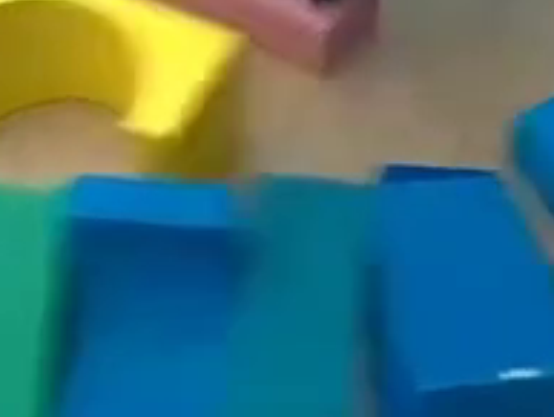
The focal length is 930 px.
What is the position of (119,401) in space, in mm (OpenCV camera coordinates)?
(-26, 33, 158)

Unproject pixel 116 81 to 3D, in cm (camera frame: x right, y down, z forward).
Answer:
(-3.3, -2.6, 20.5)

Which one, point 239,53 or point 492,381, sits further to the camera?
point 239,53

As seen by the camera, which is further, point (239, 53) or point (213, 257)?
point (239, 53)

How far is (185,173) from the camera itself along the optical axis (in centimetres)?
18.6

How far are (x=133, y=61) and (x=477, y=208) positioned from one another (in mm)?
74

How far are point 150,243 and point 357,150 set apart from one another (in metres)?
0.062

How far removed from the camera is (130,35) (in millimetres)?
188

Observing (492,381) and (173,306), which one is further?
(173,306)

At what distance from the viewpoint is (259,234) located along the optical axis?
177 millimetres

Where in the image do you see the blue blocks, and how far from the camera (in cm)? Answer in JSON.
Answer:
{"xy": [469, 366], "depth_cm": 13.7}

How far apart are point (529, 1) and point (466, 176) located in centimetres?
7.5

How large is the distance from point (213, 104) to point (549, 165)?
70mm

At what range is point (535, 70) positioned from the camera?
8.72 inches

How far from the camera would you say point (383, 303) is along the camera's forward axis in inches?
6.15

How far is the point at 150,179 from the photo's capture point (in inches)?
6.54

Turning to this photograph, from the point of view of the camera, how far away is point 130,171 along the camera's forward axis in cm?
20.4

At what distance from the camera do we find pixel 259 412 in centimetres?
15.5
